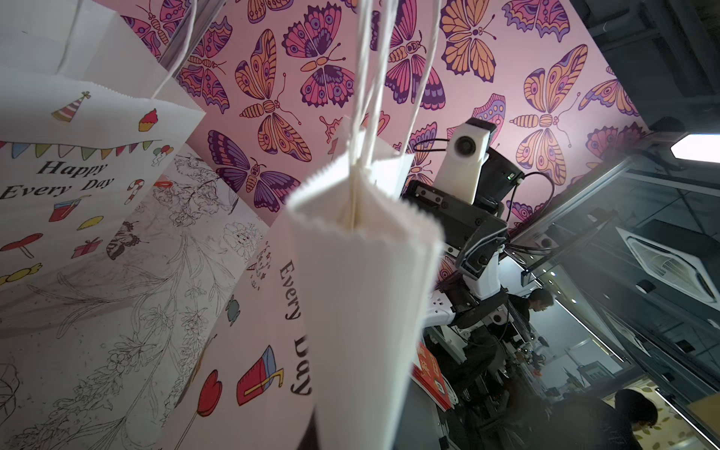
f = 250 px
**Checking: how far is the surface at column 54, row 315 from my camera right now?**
298mm

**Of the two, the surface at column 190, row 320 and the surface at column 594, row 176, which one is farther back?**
The surface at column 594, row 176

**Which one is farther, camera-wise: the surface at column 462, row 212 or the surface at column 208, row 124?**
The surface at column 208, row 124

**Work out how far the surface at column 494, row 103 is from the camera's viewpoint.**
650mm

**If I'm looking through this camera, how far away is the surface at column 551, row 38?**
601mm

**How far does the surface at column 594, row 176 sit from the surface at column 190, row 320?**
975mm

